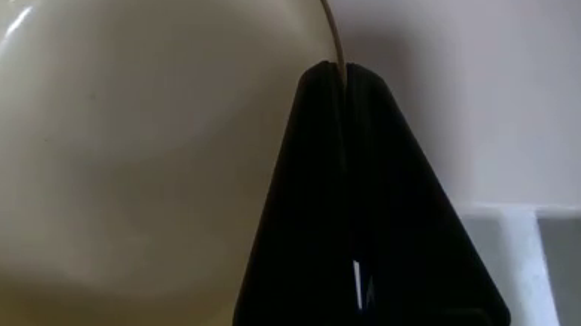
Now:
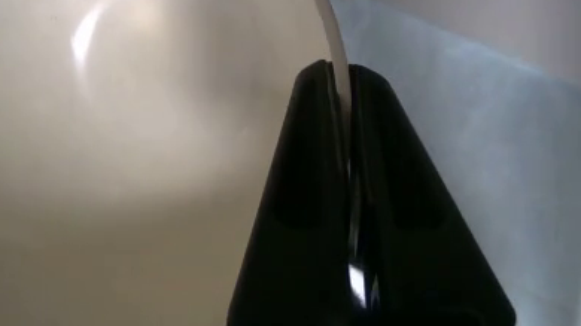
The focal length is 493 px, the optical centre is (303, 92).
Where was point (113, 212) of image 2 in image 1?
out of view
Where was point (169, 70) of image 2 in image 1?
out of view
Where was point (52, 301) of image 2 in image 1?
out of view
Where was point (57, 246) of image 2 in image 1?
out of view
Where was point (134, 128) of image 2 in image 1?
out of view
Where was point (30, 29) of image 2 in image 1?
out of view
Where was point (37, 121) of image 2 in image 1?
out of view
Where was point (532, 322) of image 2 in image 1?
out of view
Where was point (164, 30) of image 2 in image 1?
out of view
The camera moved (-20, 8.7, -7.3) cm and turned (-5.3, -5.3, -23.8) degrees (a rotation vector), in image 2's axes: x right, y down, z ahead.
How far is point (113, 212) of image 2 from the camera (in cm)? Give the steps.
Same point in image 1: out of view, so can't triangulate
Depth by eye ~ 18.2 cm
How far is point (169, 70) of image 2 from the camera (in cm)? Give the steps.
Same point in image 1: out of view, so can't triangulate
Depth by eye ~ 18.8 cm
